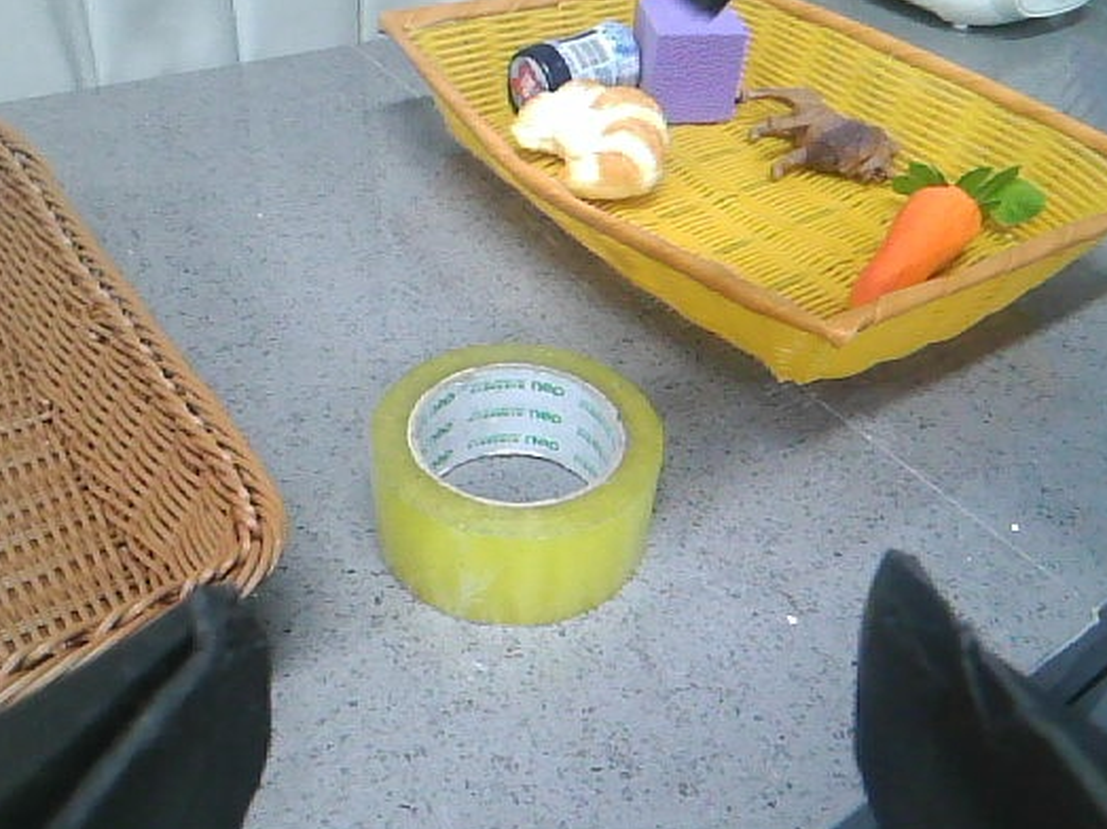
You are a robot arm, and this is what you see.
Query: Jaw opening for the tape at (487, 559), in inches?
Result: Somewhere near 4.0 inches.
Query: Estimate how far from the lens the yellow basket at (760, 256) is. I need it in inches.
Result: Depth: 22.6 inches.
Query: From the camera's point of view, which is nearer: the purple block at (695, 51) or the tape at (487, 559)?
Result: It looks like the tape is nearer.
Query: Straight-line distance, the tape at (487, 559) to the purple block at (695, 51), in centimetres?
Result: I'd say 42.5 centimetres.
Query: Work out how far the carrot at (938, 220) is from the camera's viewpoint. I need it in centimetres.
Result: 53.4 centimetres or so.
